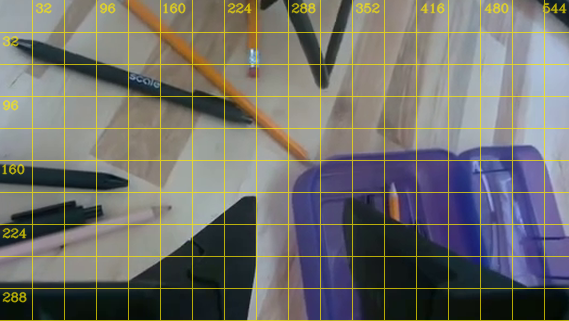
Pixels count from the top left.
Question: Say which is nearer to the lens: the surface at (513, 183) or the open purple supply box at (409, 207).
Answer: Going with the open purple supply box at (409, 207).

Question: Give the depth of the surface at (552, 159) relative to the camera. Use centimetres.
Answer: About 39.5 cm.

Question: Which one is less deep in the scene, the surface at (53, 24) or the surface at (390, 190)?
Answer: The surface at (53, 24) is closer to the camera.

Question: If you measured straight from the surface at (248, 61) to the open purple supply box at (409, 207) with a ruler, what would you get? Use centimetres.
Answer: I get 17.0 cm.

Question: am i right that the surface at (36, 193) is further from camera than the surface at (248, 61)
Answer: no

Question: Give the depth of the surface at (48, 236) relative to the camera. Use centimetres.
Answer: Looks like 17.8 cm.

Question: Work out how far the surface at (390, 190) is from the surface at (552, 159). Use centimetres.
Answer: Estimated: 24.0 cm.

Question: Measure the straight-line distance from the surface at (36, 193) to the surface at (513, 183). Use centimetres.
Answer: That's roughly 40.0 cm.

